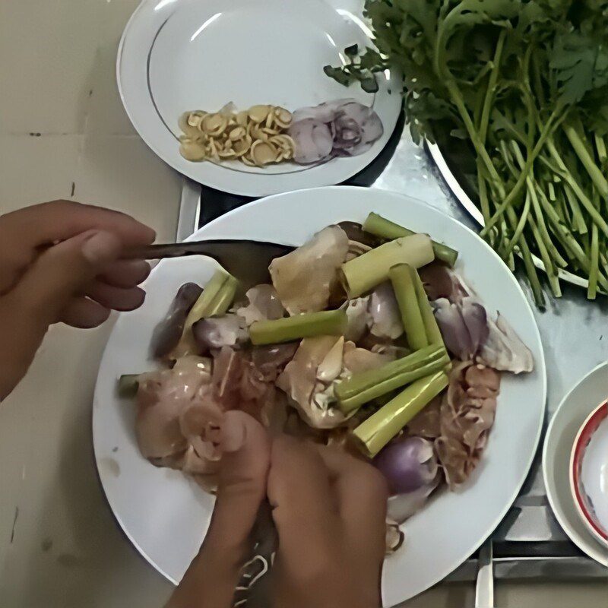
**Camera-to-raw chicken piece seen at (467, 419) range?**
approx. 566 mm

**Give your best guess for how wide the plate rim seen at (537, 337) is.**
approx. 246 mm

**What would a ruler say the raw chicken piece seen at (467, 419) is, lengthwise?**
approx. 69 mm

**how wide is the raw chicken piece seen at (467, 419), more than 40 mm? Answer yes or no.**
no

